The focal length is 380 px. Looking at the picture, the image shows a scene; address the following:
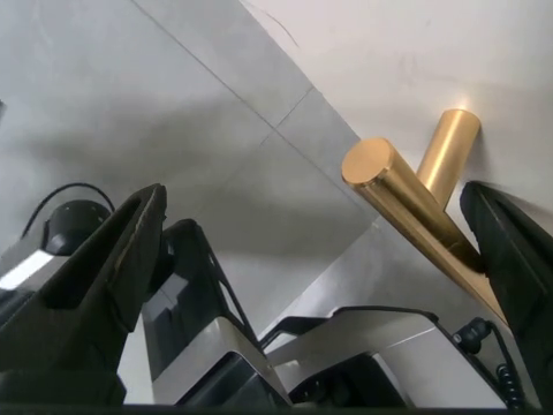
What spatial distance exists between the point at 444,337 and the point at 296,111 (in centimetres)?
44.3

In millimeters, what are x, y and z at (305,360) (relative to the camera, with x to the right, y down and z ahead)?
(55, 281, 689)

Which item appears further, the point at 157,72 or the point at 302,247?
the point at 302,247

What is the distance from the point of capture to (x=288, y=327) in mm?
752

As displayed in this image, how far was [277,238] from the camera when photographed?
803mm

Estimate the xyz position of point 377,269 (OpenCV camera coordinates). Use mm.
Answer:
(230, 140, 848)

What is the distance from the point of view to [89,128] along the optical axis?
0.572 m

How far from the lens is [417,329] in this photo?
62.3 centimetres

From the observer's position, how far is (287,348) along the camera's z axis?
28.35 inches

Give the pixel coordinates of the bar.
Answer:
(414, 189)

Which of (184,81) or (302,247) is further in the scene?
(302,247)

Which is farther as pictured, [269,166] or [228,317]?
[269,166]

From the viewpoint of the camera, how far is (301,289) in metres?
0.922

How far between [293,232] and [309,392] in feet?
1.023

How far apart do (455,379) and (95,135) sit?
66.5cm

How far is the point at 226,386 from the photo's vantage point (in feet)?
1.365

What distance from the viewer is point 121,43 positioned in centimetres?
51.4

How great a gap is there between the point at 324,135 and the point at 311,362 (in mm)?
414
